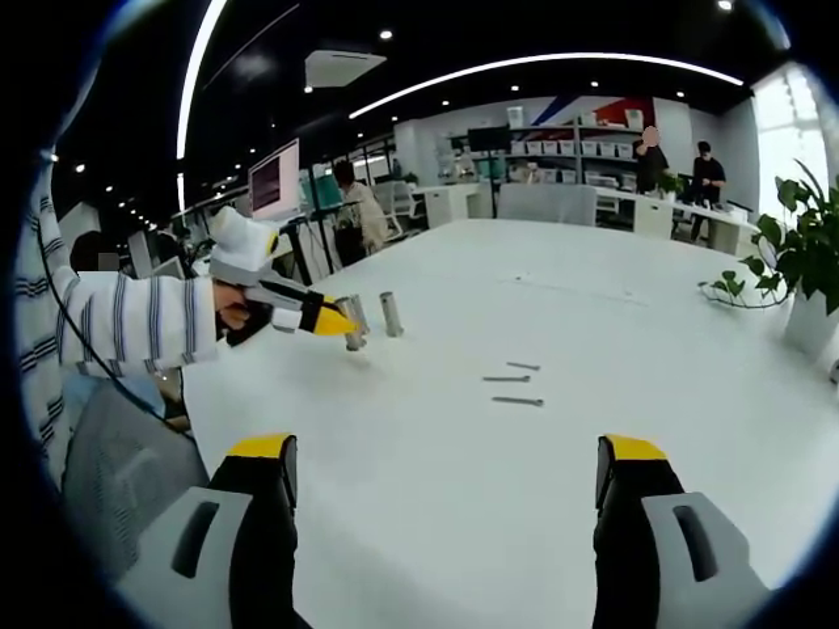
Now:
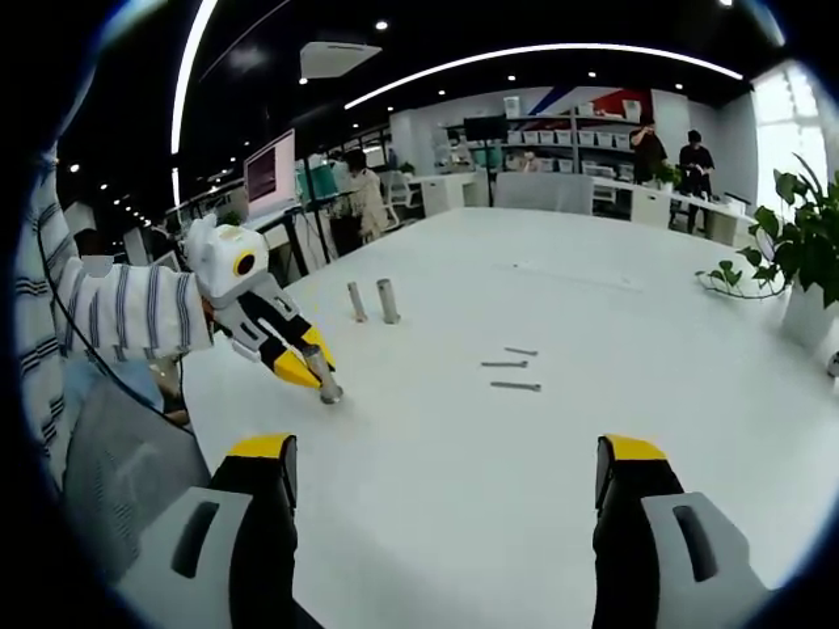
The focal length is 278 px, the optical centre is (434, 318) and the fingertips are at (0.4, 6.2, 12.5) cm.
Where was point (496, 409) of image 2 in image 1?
[498, 423]
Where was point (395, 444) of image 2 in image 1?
[396, 456]
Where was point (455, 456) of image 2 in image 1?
[456, 470]
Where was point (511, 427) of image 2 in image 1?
[513, 441]
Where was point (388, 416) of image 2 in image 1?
[390, 427]
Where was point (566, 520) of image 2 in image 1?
[566, 530]
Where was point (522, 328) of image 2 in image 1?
[523, 340]
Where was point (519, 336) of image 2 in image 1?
[521, 349]
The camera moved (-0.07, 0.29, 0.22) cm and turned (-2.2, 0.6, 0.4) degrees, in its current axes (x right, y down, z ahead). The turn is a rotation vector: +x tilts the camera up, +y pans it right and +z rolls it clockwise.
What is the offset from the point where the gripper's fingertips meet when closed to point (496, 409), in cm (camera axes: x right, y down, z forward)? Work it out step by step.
Same point in image 1: (498, 423)
Lens distortion: small
Corrected for the turn = (498, 423) rotated by (2.2, -0.6, -0.4) degrees = (495, 410)
Parallax in x = 495 - 496 = -1 px, too small to triangulate
Depth ≈ 24.7 cm
Right of the camera ≈ 5.8 cm
Down from the camera ≈ 8.6 cm
From the fingertips = (right, down, depth) - fingertips = (5.8, 8.6, 24.7) - (0.4, 6.2, 12.5) = (5.4, 2.4, 12.2) cm
Is that point where the fingertips would close? no
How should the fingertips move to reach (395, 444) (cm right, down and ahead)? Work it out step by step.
Same point in image 1: (396, 456)
Lens distortion: small
Corrected for the turn = (396, 456) rotated by (2.2, -0.6, -0.4) degrees = (395, 443)
Parallax in y = 443 - 444 = -1 px, too small to triangulate
Depth ≈ 22.7 cm
Right of the camera ≈ -3.5 cm
Down from the camera ≈ 11.2 cm
From the fingertips = (right, down, depth) - fingertips = (-3.5, 11.2, 22.7) - (0.4, 6.2, 12.5) = (-3.9, 5.0, 10.2) cm
Is that point where the fingertips would close? no
